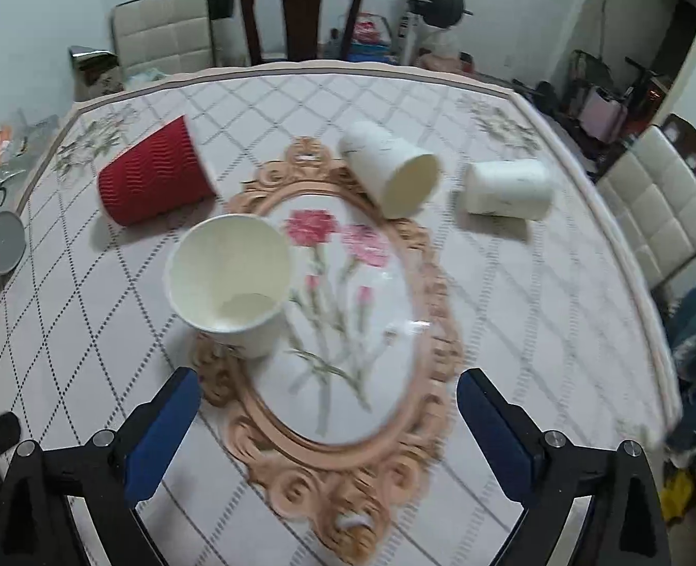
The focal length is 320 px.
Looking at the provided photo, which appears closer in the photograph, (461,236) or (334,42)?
(461,236)

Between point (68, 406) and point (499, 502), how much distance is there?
14.34 inches

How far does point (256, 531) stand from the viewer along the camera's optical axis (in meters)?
0.164

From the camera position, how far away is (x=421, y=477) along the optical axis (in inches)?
7.75

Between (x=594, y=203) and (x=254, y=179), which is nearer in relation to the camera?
(x=254, y=179)

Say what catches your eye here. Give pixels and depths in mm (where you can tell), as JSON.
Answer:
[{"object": "white paper cup", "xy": [228, 277]}, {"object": "table", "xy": [563, 323], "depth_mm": 275}, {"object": "dark wooden chair", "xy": [302, 8], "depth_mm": 758}, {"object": "red ribbed cup", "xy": [153, 181], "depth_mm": 224}, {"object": "smaller white cup", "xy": [509, 187], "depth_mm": 280}]

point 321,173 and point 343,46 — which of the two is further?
point 343,46

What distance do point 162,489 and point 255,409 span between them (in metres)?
0.100

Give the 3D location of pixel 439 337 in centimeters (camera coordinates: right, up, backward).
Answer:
(7.5, -4.5, -25.1)

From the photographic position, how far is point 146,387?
200 mm

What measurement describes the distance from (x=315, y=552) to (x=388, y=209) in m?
0.287

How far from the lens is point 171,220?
0.273 meters

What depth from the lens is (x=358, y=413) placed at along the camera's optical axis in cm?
21.5

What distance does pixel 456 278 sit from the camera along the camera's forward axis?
0.281 m

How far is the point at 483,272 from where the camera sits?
0.948ft

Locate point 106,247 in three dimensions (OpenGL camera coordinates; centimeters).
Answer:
(-24.0, 3.6, -25.0)

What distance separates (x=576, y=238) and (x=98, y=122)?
733 mm

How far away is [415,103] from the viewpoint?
16.75 inches
